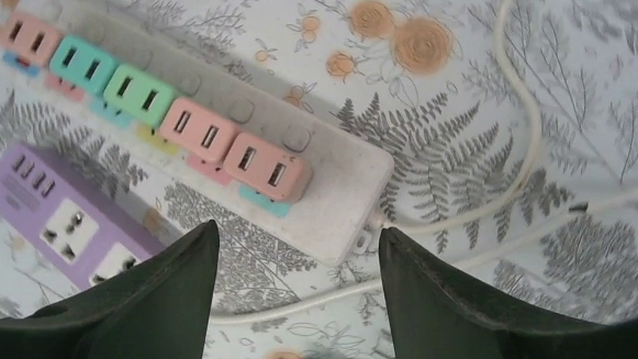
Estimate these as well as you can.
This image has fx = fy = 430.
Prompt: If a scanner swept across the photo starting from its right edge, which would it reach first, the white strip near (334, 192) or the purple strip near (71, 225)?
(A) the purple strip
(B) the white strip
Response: (B) the white strip

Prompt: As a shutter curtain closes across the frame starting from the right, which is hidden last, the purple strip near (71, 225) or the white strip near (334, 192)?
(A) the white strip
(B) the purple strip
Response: (B) the purple strip

